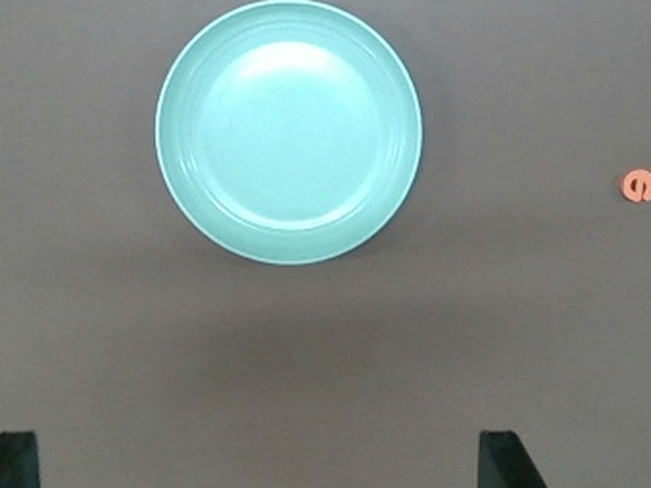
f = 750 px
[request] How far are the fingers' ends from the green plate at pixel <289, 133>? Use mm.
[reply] about 420 millimeters
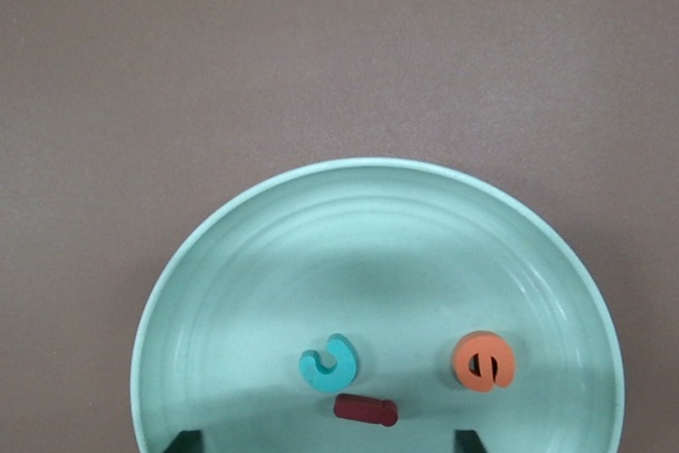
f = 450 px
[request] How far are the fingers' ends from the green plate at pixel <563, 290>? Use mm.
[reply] about 108 millimeters
